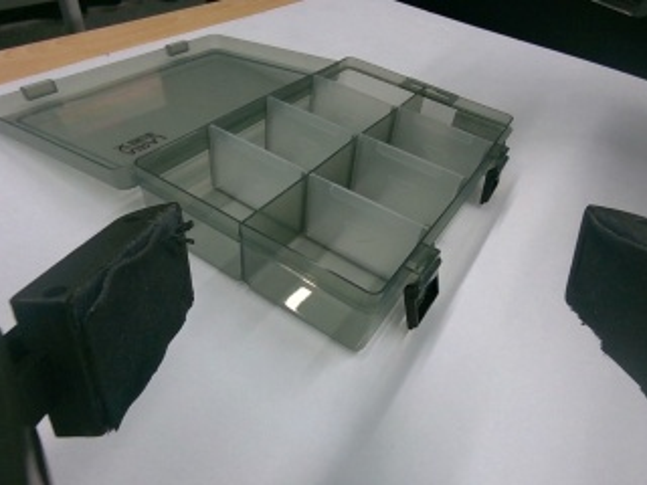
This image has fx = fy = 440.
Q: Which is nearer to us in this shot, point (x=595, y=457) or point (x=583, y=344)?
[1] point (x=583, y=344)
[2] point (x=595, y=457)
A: 2
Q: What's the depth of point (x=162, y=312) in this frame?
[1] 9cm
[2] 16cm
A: 1
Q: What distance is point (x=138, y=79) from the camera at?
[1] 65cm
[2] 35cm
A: 2
